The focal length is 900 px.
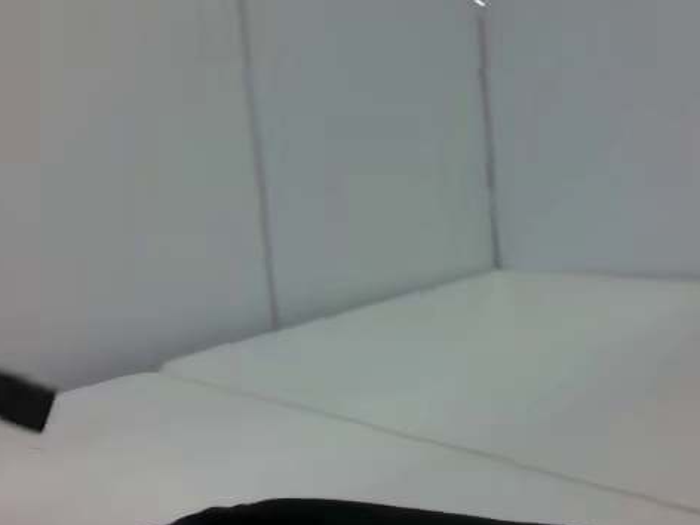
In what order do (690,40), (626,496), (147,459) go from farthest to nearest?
1. (690,40)
2. (147,459)
3. (626,496)

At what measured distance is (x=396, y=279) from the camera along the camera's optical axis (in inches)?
46.27

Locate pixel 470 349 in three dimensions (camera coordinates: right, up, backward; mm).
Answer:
(117, -84, -876)

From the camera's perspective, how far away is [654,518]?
1.611ft

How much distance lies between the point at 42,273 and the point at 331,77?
0.417 meters

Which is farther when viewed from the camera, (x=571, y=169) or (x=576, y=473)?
(x=571, y=169)

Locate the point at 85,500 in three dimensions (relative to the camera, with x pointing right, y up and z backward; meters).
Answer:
(-0.168, -0.151, -0.575)

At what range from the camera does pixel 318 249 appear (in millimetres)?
1085

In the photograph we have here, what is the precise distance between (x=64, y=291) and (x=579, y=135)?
67.3 cm

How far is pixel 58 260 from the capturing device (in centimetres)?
88.1

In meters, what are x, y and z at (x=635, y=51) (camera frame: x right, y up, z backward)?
(0.346, 0.257, -1.097)

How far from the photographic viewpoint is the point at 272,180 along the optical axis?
40.72 inches

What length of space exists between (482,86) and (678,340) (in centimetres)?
51.9

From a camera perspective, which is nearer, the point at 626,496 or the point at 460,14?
the point at 626,496

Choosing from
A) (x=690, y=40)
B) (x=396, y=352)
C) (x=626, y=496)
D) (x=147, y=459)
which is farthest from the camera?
(x=690, y=40)

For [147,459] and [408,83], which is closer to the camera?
[147,459]

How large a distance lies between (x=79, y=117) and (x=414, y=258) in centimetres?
48.8

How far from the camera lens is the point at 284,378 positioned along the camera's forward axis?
0.827 m

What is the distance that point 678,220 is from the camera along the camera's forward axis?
1.105 metres

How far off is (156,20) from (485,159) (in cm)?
52.6

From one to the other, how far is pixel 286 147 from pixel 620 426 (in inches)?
21.49

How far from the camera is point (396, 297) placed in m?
1.173

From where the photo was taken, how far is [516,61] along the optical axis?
1.212 m
